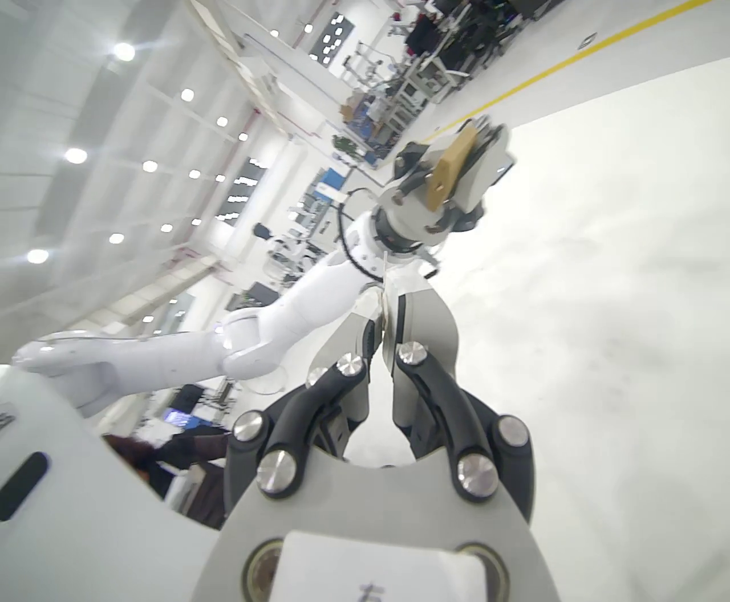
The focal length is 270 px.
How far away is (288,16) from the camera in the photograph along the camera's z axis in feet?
14.436

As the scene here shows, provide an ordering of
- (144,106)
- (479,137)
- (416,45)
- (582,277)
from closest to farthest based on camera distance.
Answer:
(479,137) → (582,277) → (144,106) → (416,45)

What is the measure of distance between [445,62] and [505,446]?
5063 mm

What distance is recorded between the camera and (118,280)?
14.792 feet

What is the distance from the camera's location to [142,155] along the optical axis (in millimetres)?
3583

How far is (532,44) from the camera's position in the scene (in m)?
2.768

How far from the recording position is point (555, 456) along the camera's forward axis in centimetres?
24.9

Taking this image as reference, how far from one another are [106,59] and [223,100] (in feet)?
7.248

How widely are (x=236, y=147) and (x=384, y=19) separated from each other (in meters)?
3.867

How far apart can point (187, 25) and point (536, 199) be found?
478.1 centimetres

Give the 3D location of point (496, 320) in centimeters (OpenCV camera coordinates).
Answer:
(17.2, 4.9, 39.4)

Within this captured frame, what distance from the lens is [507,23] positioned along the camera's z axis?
11.245 feet

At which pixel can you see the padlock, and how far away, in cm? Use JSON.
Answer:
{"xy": [450, 165], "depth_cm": 15.4}

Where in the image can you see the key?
(385, 278)

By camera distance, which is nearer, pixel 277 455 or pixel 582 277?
pixel 277 455

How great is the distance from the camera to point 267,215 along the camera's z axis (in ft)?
19.489

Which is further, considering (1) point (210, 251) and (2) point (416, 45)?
(1) point (210, 251)

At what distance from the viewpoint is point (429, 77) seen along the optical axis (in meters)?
4.206

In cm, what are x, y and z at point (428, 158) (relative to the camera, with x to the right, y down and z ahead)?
(3.8, -9.4, 20.1)
